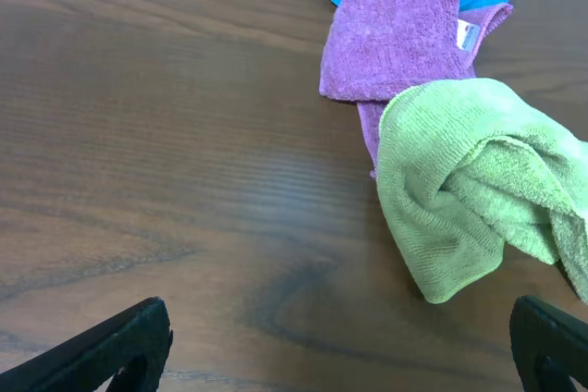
> State the distance between the gripper fingertips and the tag at (469, 31).
27.7 cm
> State the distance between the gripper fingertips and the green cloth at (491, 179).
12.8 cm
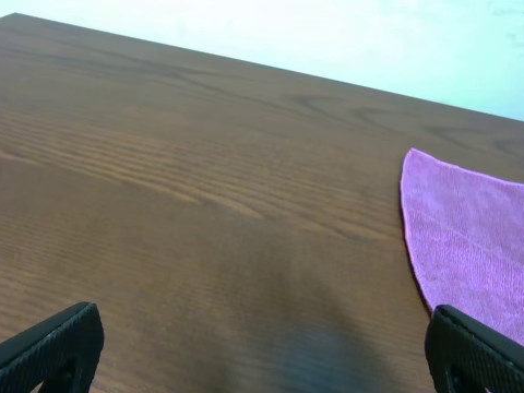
> State the distance between the gripper fingertips and the cloth at (507, 243).
34.9 cm
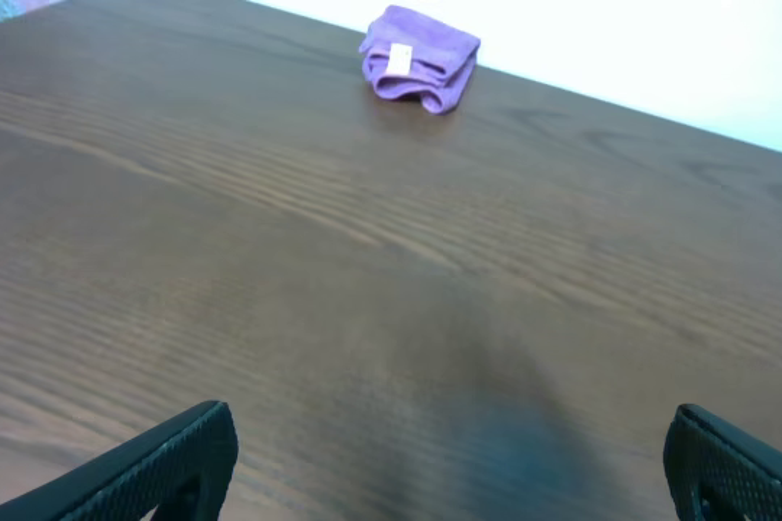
> State the distance between the gripper fingertips and the white tag at (400, 55).
43.8 cm
